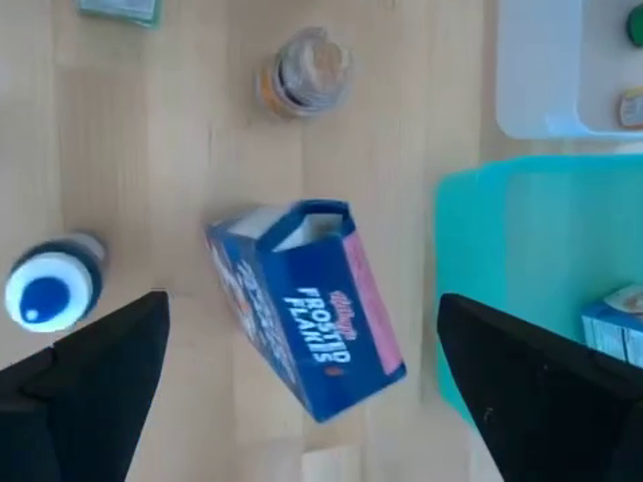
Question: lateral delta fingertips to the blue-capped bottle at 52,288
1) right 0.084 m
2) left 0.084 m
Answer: 2

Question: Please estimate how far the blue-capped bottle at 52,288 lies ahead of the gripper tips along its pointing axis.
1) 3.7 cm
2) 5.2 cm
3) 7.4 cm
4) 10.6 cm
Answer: 1

